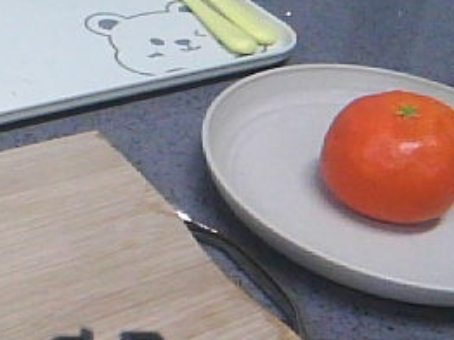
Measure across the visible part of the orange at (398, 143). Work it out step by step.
Physical size ≈ 6.6 cm
Endpoints: (380, 218), (412, 92)
Size in the image = sqrt((412 - 380)^2 + (218 - 92)^2) = 130 px
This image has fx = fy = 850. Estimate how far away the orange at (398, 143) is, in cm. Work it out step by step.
Depth = focal length * physical size / size in the image = 850 * 6.6 / 130 = 43.2 cm
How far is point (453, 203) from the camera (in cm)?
42.4
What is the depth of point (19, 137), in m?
0.473
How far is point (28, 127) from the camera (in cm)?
48.2
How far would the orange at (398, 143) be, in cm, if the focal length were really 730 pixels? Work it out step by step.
Depth = focal length * physical size / size in the image = 730 * 6.6 / 130 = 37.1 cm
